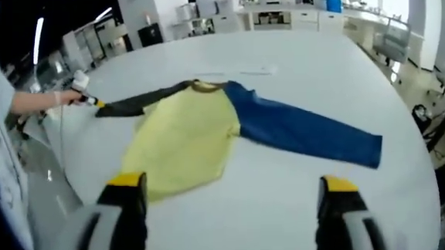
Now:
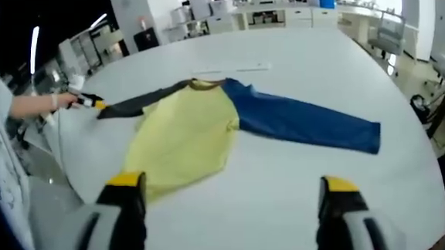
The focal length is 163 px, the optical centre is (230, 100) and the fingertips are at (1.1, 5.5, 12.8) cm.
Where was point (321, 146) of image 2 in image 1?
[322, 158]
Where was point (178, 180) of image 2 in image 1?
[175, 186]
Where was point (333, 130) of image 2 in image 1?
[334, 141]
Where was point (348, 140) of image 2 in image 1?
[349, 152]
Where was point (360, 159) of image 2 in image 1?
[360, 173]
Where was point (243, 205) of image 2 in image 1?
[240, 213]
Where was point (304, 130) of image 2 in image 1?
[306, 140]
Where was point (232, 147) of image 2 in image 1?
[231, 155]
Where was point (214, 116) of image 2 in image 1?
[215, 121]
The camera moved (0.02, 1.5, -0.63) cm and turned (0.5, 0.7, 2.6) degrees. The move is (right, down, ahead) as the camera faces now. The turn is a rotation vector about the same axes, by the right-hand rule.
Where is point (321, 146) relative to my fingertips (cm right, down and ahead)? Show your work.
In image 1: (322, 158)
Lens distortion: too large to triangulate
Depth: about 25.2 cm
Right of the camera: about 16.5 cm
Down from the camera: about 8.4 cm
From the fingertips = (right, down, depth) - fingertips = (16.5, 8.4, 25.2) - (1.1, 5.5, 12.8) = (15.4, 2.9, 12.4) cm
Between the fingers? no
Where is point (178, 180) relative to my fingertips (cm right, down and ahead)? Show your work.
In image 1: (175, 186)
Lens distortion: too large to triangulate
Depth: about 25.7 cm
Right of the camera: about -9.2 cm
Down from the camera: about 14.4 cm
From the fingertips = (right, down, depth) - fingertips = (-9.2, 14.4, 25.7) - (1.1, 5.5, 12.8) = (-10.3, 8.9, 12.9) cm
Between the fingers? no
